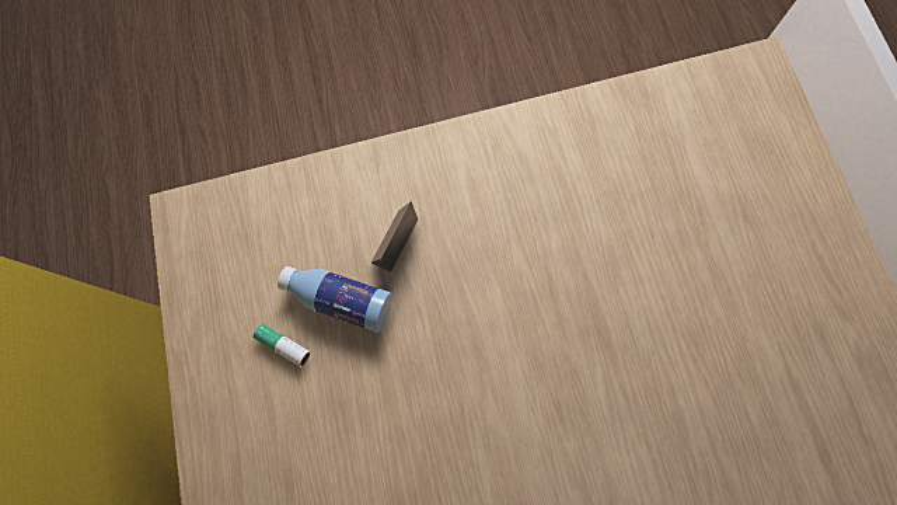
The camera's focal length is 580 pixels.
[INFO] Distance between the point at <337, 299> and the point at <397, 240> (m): 0.100
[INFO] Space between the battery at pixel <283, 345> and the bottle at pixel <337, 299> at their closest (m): 0.044
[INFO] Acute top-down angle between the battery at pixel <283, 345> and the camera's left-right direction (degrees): 30
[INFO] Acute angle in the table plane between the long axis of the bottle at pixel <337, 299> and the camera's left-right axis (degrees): 19
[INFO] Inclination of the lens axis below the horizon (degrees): 74
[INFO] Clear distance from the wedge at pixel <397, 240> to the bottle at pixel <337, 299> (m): 0.028
